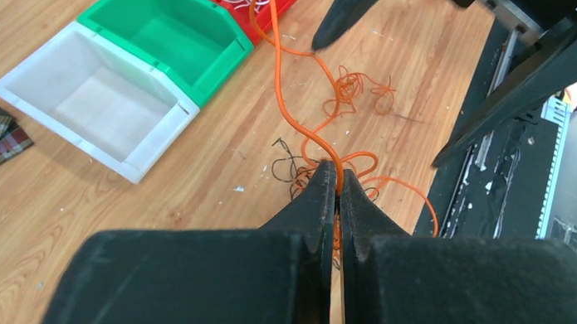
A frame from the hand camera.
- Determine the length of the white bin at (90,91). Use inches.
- 7.3 inches
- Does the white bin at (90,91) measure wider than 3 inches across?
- yes
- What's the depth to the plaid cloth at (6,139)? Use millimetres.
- 444 millimetres
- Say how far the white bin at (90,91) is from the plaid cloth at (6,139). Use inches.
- 4.3 inches
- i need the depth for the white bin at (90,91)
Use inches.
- 19.2 inches
